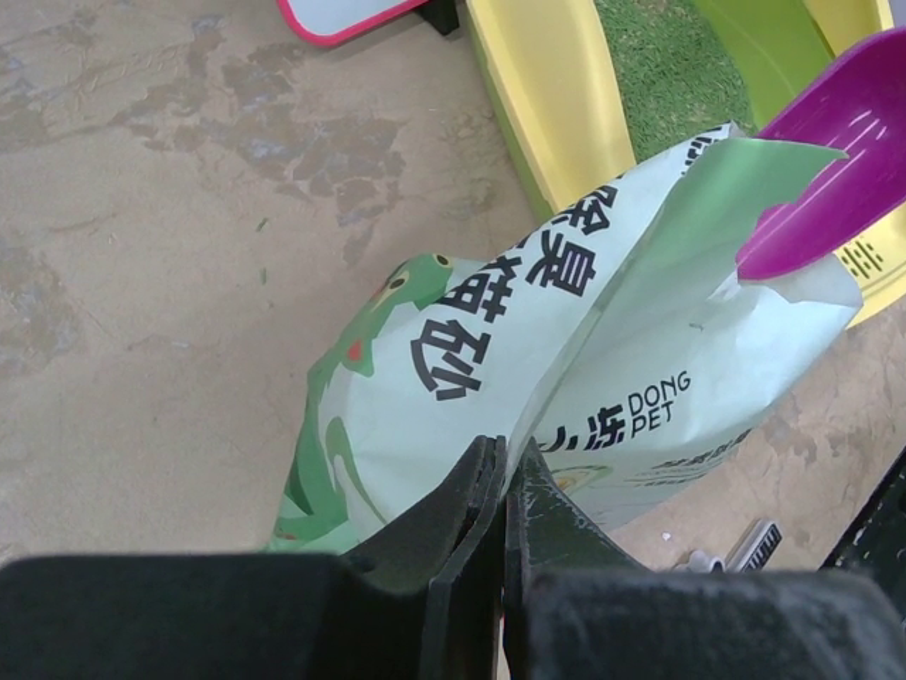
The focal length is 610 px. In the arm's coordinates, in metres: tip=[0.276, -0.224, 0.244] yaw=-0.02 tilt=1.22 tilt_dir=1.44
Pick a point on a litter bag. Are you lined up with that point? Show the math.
Litter bag: pixel (616, 390)
Going straight down, the gripper lands at: (409, 525)
Error right in the picture ≈ 0.036 m
Error up in the picture ≈ 0.022 m
Picture right, in the arm's axes = (cos(yaw), sin(yaw)) = (cos(-0.02), sin(-0.02)) = (1.000, -0.020)
Picture up, in the arm's axes = (-sin(yaw), cos(yaw)) = (0.020, 1.000)
Move = error right × picture right + error up × picture up = 0.036 × (1.000, -0.020) + 0.022 × (0.020, 1.000) = (0.036, 0.021) m
Goal = tip + move = (0.276, -0.224) + (0.036, 0.021) = (0.312, -0.203) m
Length of the move = √(0.036² + 0.021²) = 0.042 m
Lined up (within 0.02 m)? 0.042 ≥ 0.02, so no
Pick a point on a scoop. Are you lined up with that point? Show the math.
Scoop: pixel (899, 106)
Going straight down, the gripper lands at: (409, 525)
Error right in the picture ≈ 0.143 m
Error up in the picture ≈ 0.133 m
Picture right, in the arm's axes = (cos(yaw), sin(yaw)) = (cos(-0.02), sin(-0.02)) = (1.000, -0.020)
Picture up, in the arm's axes = (-sin(yaw), cos(yaw)) = (0.020, 1.000)
Move = error right × picture right + error up × picture up = 0.143 × (1.000, -0.020) + 0.133 × (0.020, 1.000) = (0.146, 0.130) m
Goal = tip + move = (0.276, -0.224) + (0.146, 0.130) = (0.422, -0.094) m
Length of the move = √(0.146² + 0.130²) = 0.195 m
Lined up (within 0.02 m)? 0.195 ≥ 0.02, so no
